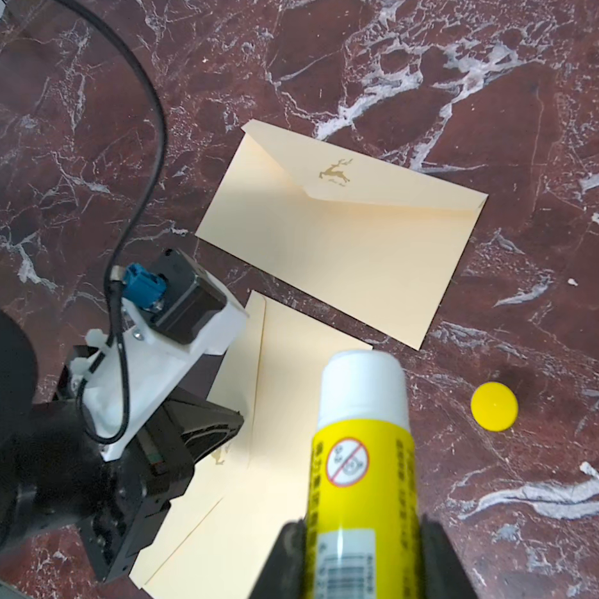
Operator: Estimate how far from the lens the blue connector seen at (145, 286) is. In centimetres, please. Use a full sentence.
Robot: The blue connector seen at (145, 286) appears at a camera distance of 19 cm.
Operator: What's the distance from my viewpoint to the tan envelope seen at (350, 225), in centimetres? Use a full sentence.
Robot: The tan envelope seen at (350, 225) lies at roughly 33 cm from the camera.
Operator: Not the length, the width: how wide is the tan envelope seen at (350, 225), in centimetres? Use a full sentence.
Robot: Side to side, the width of the tan envelope seen at (350, 225) is about 11 cm.
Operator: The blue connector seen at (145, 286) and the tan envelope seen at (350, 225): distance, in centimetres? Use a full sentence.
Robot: The tan envelope seen at (350, 225) lies at a distance from the blue connector seen at (145, 286) of about 17 cm.
